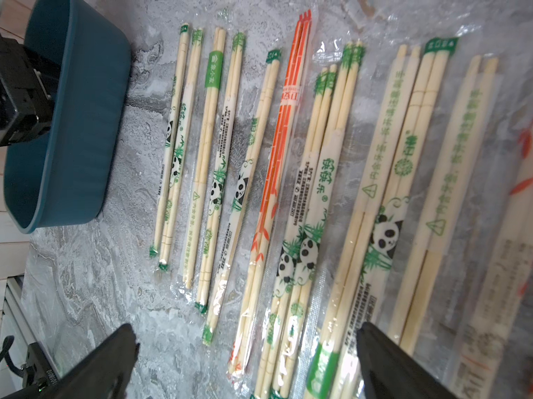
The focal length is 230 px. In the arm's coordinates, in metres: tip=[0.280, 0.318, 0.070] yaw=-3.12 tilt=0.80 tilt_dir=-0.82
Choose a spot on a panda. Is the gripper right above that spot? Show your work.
Panda: at (288, 263)
Spot straight below the gripper: (302, 305)
Offset right in the picture: about -0.010 m
Offset up in the picture: about 0.023 m
Picture right, in the arm's axes = (cos(yaw), sin(yaw)) = (cos(-3.12), sin(-3.12)) = (-1.000, -0.022)
Picture up, in the arm's axes = (-sin(yaw), cos(yaw)) = (0.022, -1.000)
Move = offset right * picture right + offset up * picture up = -0.010 * (-1.000, -0.022) + 0.023 * (0.022, -1.000) = (0.011, -0.023) m
New position = tip + move = (0.280, 0.318) + (0.011, -0.023) = (0.291, 0.295) m
Distance to move = sqrt(0.011^2 + (-0.023)^2) = 0.025 m
Lined up (within 0.02 m)? 0.025 >= 0.02, so no
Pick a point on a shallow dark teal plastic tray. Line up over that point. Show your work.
Shallow dark teal plastic tray: at (57, 168)
Spot straight below the gripper: (302, 305)
Offset right in the picture: about -0.225 m
Offset up in the picture: about 0.097 m
Picture right, in the arm's axes = (cos(yaw), sin(yaw)) = (cos(-3.12), sin(-3.12)) = (-1.000, -0.022)
Picture up, in the arm's axes = (-sin(yaw), cos(yaw)) = (0.022, -1.000)
Move = offset right * picture right + offset up * picture up = -0.225 * (-1.000, -0.022) + 0.097 * (0.022, -1.000) = (0.227, -0.092) m
New position = tip + move = (0.280, 0.318) + (0.227, -0.092) = (0.507, 0.226) m
Distance to move = sqrt(0.227^2 + (-0.092)^2) = 0.245 m
Already lined up (within 0.02 m)? 0.245 >= 0.02, so no
